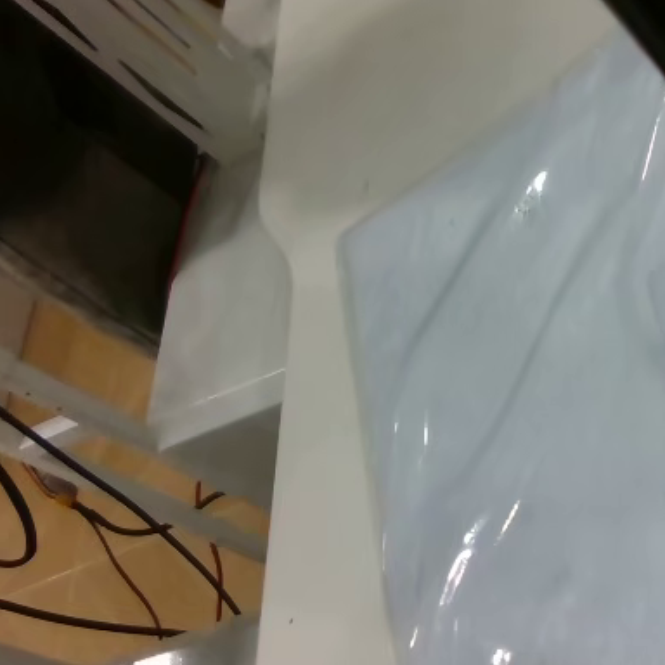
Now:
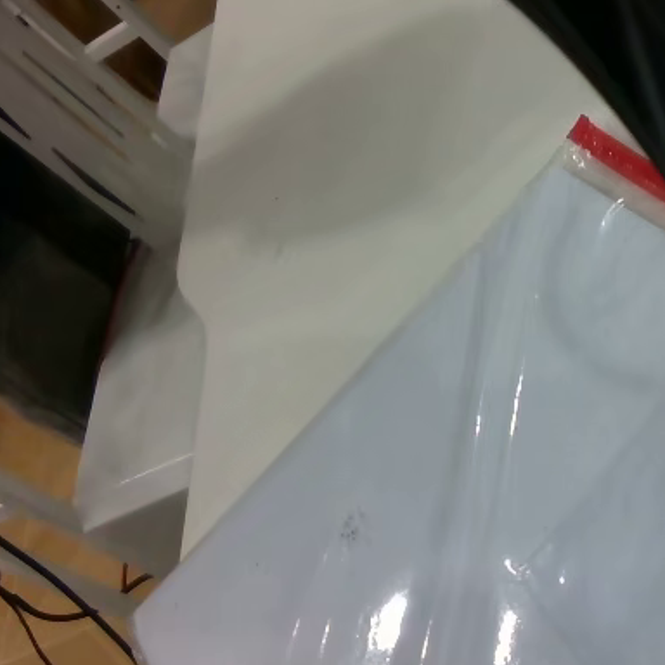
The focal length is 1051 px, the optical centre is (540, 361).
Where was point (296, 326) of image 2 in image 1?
[387, 259]
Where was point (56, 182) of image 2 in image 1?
[122, 94]
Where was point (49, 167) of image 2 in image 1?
[115, 78]
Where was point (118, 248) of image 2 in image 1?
[186, 163]
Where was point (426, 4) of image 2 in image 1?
out of view
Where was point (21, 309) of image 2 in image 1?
[91, 224]
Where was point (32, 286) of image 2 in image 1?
[101, 201]
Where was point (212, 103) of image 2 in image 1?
[289, 13]
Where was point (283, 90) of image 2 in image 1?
[366, 0]
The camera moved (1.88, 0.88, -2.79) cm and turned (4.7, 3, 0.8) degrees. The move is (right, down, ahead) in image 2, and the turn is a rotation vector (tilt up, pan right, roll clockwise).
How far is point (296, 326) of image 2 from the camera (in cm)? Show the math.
Same point in image 1: (387, 259)
Lens distortion: small
With the camera's turn undone = (387, 259) rotated by (-4.7, -3, -0.8) degrees = (330, 348)
Disparity in x = 330 - 296 = 34 px
Pixels from centre = 330 - 540 = -210 px
Depth = (focal length * move right - pixels from centre * move ahead) / disparity = (1051 * 1.88 - (-210) * (-2.79)) / 34 = (1975.88 - 585.9) / 34 = 1389.98 / 34 = 40.9 cm
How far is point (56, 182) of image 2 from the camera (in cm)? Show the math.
Same point in image 1: (122, 94)
Lens distortion: small
With the camera's turn undone = (122, 94) rotated by (-4.7, -3, -0.8) degrees = (62, 185)
Disparity in x = 62 - 56 = 6 px, too small to triangulate
Depth by eye ≈ 105.5 cm
